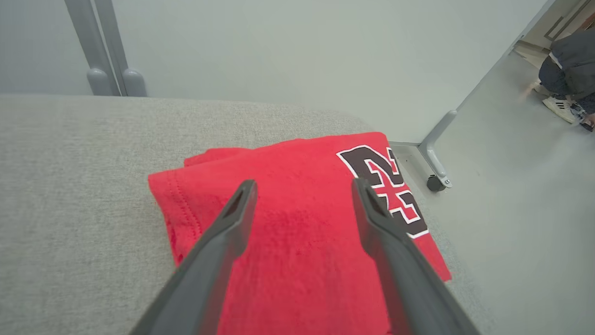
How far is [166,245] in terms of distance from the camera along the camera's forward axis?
0.594 feet

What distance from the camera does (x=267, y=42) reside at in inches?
21.27

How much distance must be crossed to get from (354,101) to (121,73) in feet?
1.980

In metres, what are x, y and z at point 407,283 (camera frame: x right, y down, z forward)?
(0.030, 0.031, 0.064)

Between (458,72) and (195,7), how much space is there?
29.39 inches

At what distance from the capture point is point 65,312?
0.139 meters

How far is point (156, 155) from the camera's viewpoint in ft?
0.768

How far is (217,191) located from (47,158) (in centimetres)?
17.6

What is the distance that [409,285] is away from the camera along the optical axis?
64 millimetres

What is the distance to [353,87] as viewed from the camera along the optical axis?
27.02 inches

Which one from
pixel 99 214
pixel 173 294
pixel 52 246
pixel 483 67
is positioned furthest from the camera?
pixel 483 67

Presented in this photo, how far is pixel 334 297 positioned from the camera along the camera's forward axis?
14.2 centimetres

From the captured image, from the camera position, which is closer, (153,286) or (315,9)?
(153,286)

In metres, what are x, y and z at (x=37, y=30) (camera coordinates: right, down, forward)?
(-0.483, -0.256, 0.401)

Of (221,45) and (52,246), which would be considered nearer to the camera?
(52,246)

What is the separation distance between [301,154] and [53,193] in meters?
0.204

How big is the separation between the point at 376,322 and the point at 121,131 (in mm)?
288

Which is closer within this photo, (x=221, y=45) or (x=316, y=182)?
(x=316, y=182)

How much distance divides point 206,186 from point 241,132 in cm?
13.9

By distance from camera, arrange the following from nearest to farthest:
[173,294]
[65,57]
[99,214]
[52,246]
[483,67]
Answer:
1. [173,294]
2. [52,246]
3. [99,214]
4. [65,57]
5. [483,67]

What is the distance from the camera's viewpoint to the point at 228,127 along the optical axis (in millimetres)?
295

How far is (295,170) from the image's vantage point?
7.29 inches

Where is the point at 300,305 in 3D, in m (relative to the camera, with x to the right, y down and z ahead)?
(0.002, 0.081, 0.138)
